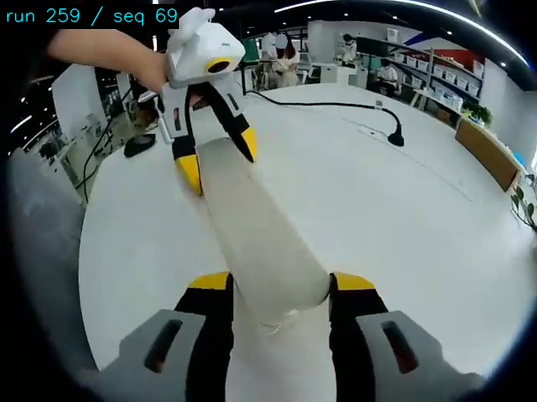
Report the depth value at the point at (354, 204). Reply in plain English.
19.2 centimeters or so.
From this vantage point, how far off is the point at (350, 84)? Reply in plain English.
Estimated at 333.8 centimeters.
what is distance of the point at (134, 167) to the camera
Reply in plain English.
I'd estimate 28.2 centimeters.
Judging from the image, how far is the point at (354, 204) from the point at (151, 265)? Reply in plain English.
About 23.6 centimeters apart.
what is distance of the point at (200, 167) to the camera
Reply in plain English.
Its depth is about 19.8 centimeters.
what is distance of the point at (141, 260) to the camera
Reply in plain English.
It's roughly 14.4 centimeters from the lens.
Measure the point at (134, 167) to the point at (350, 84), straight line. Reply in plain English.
It's about 445.6 centimeters.
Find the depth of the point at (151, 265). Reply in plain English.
The camera is 14.0 centimeters from the point at (151, 265).
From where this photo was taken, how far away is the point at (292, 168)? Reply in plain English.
Close to 24.2 centimeters.
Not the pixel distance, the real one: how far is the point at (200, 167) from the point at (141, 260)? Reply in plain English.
roughly 13.1 centimeters
